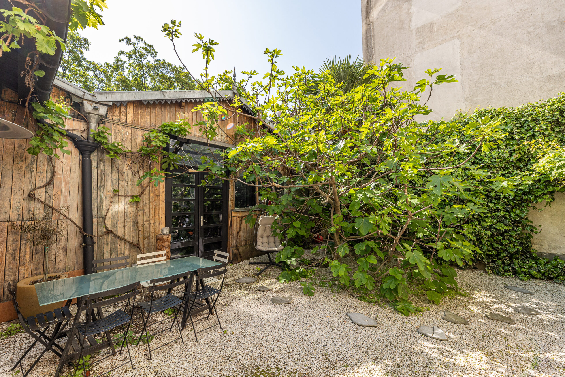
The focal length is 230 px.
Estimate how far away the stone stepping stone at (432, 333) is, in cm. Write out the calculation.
Opposite edges: (417, 329), (447, 338)
Actual span ≈ 36.8 cm
Apparent span = √((447 - 417)² + (338 - 329)²) = 31 px
Distance = focal length × actual span / apparent span = 230 × 36.8 / 31 = 273.0 cm
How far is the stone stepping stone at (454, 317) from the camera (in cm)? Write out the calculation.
Opposite edges: (443, 314), (468, 323)
Actual span ≈ 35.0 cm
Apparent span = √((468 - 443)² + (323 - 314)²) = 27 px
Distance = focal length × actual span / apparent span = 230 × 35.0 / 27 = 298.1 cm
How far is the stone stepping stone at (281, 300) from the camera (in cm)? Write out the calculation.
Opposite edges: (270, 299), (292, 299)
Actual span ≈ 34.0 cm
Apparent span = 292 - 270 = 22 px
Distance = focal length × actual span / apparent span = 230 × 34.0 / 22 = 355.5 cm
